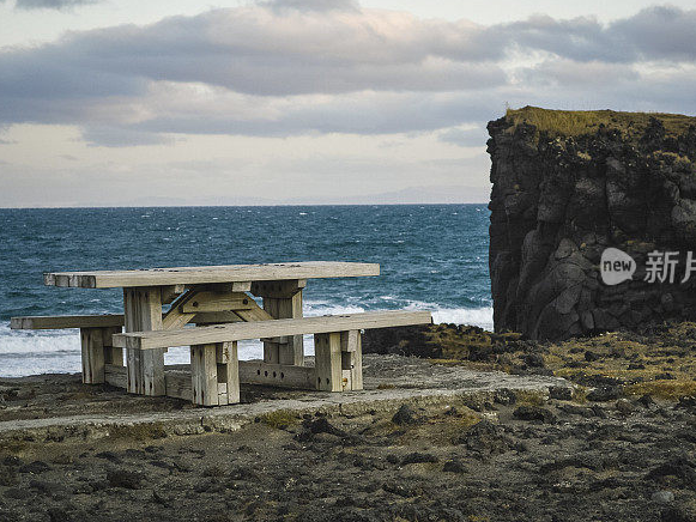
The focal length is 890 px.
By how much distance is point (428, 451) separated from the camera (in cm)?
684

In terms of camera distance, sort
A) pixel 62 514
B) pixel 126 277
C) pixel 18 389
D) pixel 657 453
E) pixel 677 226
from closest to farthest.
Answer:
pixel 62 514, pixel 657 453, pixel 126 277, pixel 18 389, pixel 677 226

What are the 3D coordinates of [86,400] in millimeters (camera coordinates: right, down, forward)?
(-2624, 1405, 9062)

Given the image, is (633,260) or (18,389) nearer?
(18,389)

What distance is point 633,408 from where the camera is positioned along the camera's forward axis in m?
8.41

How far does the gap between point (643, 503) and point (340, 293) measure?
117ft

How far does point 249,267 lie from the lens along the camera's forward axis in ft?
31.2

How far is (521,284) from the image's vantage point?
2271cm

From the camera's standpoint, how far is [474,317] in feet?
123

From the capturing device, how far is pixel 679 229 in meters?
19.9

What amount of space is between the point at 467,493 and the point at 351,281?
133ft

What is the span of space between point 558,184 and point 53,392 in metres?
15.3

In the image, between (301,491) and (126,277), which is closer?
(301,491)

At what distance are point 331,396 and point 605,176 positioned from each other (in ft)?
47.7

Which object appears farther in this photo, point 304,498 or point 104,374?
point 104,374

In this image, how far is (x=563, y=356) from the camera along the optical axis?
12890 millimetres

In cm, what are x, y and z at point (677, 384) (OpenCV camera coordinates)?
(346, 130, 919)

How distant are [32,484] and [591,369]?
7587 mm

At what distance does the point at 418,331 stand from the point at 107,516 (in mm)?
11864

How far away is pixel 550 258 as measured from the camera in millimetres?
21879

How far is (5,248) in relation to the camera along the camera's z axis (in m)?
63.4

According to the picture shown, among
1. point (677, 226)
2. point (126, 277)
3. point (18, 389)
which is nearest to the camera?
point (126, 277)

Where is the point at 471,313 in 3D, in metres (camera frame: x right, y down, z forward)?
(5.33, 2.25, 38.23)
